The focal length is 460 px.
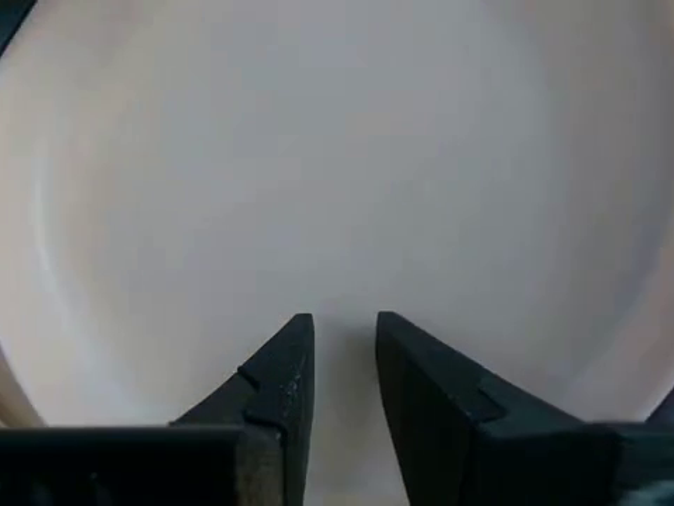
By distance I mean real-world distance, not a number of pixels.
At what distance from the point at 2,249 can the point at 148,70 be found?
0.066 metres

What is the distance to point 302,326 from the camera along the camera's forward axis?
0.095 metres

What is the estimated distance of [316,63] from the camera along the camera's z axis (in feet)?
0.402

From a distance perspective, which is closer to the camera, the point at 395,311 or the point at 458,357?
the point at 458,357

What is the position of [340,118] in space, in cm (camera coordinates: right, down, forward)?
(0.1, -3.6, 12.3)

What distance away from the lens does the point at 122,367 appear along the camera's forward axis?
5.07 inches

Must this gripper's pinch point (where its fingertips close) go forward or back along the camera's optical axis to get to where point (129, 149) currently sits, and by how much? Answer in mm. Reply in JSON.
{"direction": "forward", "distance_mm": 22}

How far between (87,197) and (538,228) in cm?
12.7

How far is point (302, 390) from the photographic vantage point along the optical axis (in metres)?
0.075

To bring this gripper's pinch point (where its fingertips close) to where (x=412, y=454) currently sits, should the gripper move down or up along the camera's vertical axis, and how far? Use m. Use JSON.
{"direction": "down", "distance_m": 0.020}

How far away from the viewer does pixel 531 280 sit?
11.4 centimetres

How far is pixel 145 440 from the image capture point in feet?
0.111

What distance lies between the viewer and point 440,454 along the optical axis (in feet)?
0.246

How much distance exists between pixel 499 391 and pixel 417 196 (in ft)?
0.202

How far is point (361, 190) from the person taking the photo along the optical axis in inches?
4.79

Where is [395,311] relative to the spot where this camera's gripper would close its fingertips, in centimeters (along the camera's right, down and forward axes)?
(1.1, -0.4, 0.9)

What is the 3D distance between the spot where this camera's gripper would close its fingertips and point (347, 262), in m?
0.020

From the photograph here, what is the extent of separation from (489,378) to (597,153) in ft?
0.232

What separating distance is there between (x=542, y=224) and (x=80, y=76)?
0.135 meters

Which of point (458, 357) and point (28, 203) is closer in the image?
point (458, 357)

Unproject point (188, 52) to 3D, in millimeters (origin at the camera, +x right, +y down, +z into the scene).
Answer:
(-42, -57, 127)

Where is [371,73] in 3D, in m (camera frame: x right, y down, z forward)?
(0.009, -0.047, 0.121)

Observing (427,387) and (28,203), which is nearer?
(427,387)

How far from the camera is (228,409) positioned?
0.200 feet

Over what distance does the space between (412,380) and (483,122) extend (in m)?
0.068
